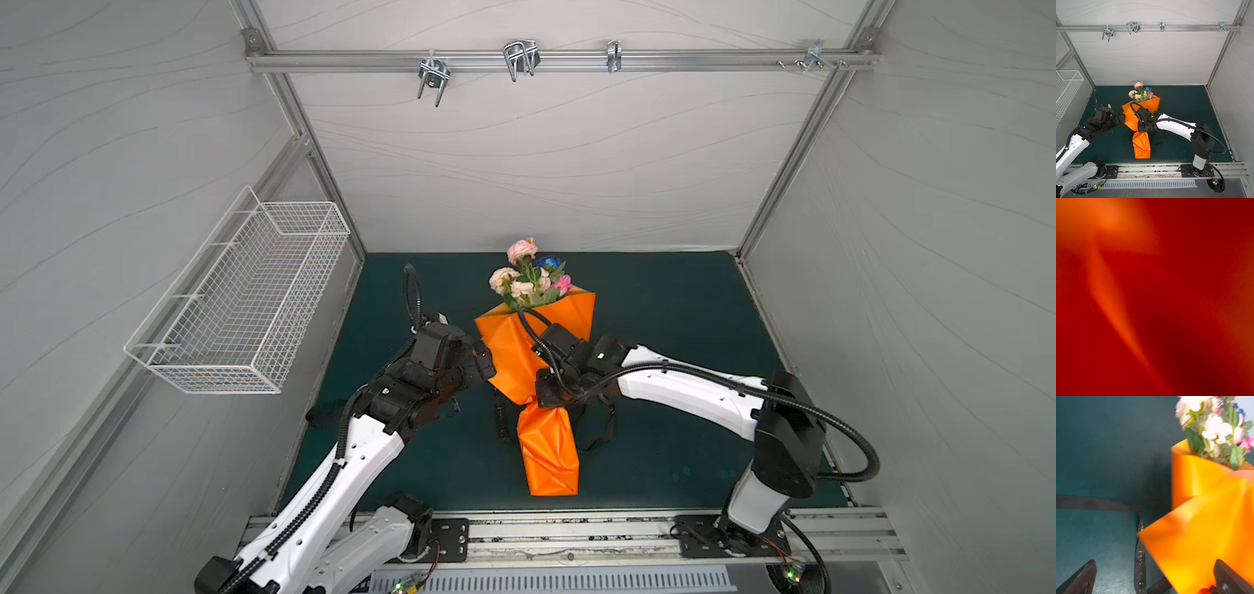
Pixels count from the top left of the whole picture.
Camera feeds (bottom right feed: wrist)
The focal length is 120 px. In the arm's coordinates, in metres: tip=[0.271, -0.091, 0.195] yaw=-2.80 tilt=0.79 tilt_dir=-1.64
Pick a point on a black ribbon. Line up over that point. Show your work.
Black ribbon: pixel (1140, 559)
Spot straight below the gripper: (1120, 545)
Offset right in the image ≈ 0.044 m
Offset up in the image ≈ -0.028 m
Image right, in the arm's axes = (cos(yaw), sin(yaw)) = (cos(-2.80), sin(-2.80)) = (-0.942, -0.335)
Image up, in the arm's axes = (-sin(yaw), cos(yaw)) = (0.335, -0.942)
Move = offset right * image right + offset up * image up = 0.044 * (-0.942, -0.335) + (-0.028) * (0.335, -0.942) = (-0.051, 0.012) m
Goal = tip + move = (0.271, -0.091) + (-0.051, 0.012) = (0.220, -0.079) m
Length of the move = sqrt((-0.051)^2 + 0.012^2) = 0.052 m
Lined up before the move (within 0.02 m)? 0.052 >= 0.02, so no
